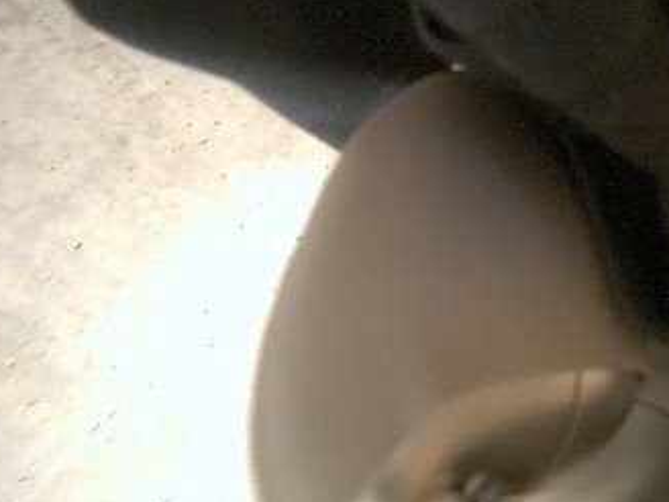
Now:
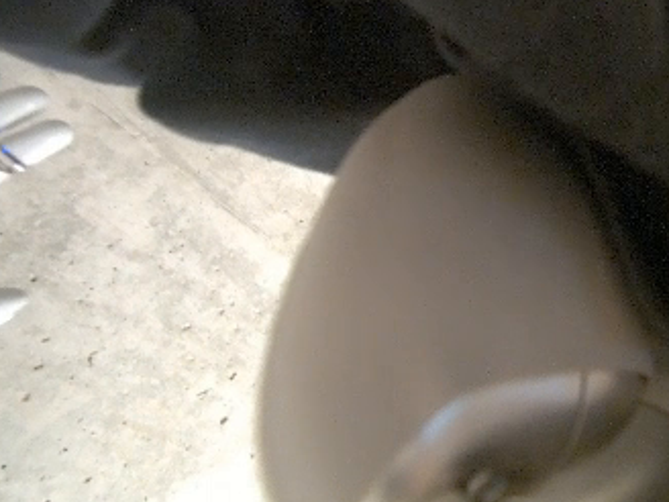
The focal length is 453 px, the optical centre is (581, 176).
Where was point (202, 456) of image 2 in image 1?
[295, 147]
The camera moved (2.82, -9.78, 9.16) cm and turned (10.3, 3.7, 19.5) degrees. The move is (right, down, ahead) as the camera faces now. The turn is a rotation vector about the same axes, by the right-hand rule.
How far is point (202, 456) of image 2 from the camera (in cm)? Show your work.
Match in image 1: (295, 147)
Lens distortion: small, but non-square pixels can throw off triangulation
Depth ≈ 64.3 cm
